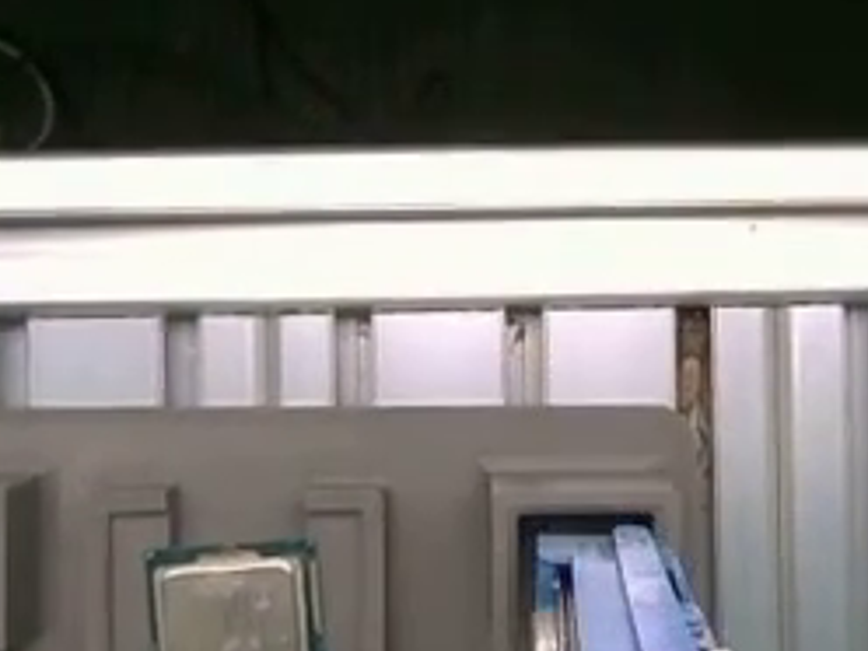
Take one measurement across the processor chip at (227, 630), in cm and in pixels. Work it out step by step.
Actual size ≈ 3.5 cm
Edge pixels: (157, 635), (317, 624)
Apparent size = √((317 − 157)² + (635 − 624)²) = 160 px
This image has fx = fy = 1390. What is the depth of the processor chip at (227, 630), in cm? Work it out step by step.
Depth = focal length × actual size / apparent size = 1390 × 3.5 / 160 = 30.4 cm
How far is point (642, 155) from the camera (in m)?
0.328
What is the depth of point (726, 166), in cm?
32.8
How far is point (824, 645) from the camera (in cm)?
32.8
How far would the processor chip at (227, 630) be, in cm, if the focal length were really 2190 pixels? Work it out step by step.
Depth = focal length × actual size / apparent size = 2190 × 3.5 / 160 = 47.9 cm
